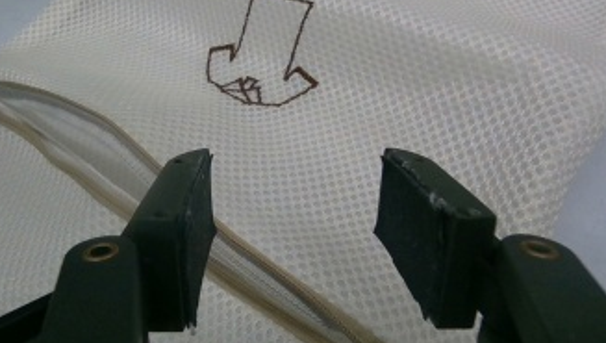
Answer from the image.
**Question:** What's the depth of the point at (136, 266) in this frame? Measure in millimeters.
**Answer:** 65 millimeters

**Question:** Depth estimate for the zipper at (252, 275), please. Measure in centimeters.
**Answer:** 14.5 centimeters

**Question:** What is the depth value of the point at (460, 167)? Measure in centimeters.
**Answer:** 16.3 centimeters

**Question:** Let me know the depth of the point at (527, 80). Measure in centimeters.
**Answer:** 16.5 centimeters

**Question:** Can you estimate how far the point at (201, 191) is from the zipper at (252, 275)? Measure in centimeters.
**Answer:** 6.3 centimeters

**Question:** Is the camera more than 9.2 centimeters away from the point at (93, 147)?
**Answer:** Yes

